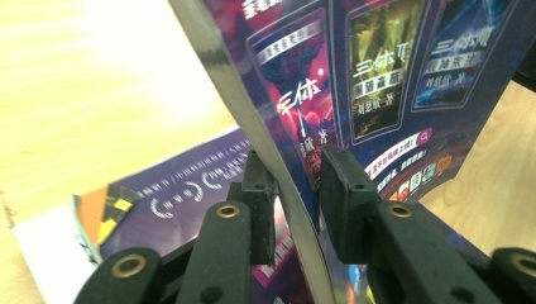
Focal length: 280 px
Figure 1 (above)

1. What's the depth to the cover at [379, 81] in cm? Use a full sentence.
The camera sees the cover at [379, 81] at a depth of 11.0cm.
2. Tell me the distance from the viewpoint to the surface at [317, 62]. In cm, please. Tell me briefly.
The camera is separated from the surface at [317, 62] by 8.9cm.
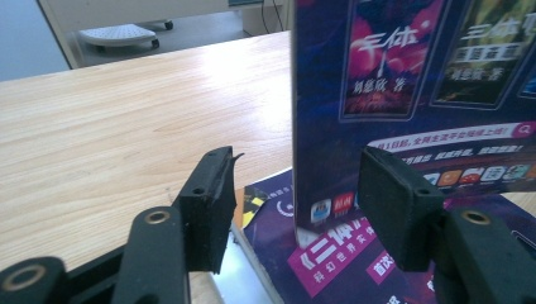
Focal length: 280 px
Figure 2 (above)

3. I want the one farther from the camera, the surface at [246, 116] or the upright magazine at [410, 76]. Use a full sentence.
Of the two, the surface at [246, 116] and the upright magazine at [410, 76], the farther is the surface at [246, 116].
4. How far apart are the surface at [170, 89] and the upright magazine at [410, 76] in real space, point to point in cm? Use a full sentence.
A string stretched from the surface at [170, 89] to the upright magazine at [410, 76] would measure 28.5cm.
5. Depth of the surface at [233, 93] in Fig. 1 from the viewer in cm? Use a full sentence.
Along the camera's viewing axis, the surface at [233, 93] in Fig. 1 is 7.7cm out.
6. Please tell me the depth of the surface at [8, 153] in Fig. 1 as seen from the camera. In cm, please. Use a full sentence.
Along the camera's viewing axis, the surface at [8, 153] in Fig. 1 is 18.0cm out.
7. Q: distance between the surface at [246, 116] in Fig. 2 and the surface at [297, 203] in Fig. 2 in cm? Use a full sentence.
Taking depth into account, the surface at [246, 116] in Fig. 2 and the surface at [297, 203] in Fig. 2 are 17.5cm apart.
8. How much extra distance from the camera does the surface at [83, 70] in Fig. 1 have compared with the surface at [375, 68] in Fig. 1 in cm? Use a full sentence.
The distance from the camera to the surface at [83, 70] in Fig. 1 minus the distance to the surface at [375, 68] in Fig. 1 comes out to 14.5cm.
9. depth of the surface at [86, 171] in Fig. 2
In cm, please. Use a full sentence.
In camera coordinates, the surface at [86, 171] in Fig. 2 has a depth of 23.3cm.
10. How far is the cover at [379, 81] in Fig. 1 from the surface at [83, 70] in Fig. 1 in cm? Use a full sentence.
The cover at [379, 81] in Fig. 1 and the surface at [83, 70] in Fig. 1 are 25.8cm apart.
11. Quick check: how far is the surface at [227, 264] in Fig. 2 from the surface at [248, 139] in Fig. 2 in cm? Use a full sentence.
distance from the surface at [227, 264] in Fig. 2 to the surface at [248, 139] in Fig. 2 is roughly 13.7cm
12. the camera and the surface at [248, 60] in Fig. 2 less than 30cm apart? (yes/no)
No
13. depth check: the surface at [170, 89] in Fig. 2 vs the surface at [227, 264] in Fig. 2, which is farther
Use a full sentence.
For the surface at [170, 89] in Fig. 2 versus the surface at [227, 264] in Fig. 2, the deeper object is the surface at [170, 89] in Fig. 2.
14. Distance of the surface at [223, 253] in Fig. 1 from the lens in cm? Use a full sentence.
From the look of it, the surface at [223, 253] in Fig. 1 is 5.6cm from the camera.
